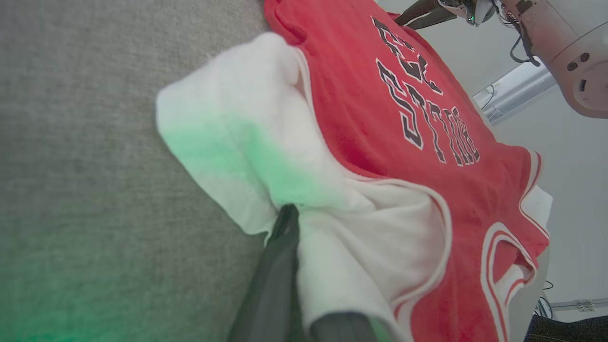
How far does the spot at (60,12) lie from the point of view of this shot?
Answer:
52 millimetres.
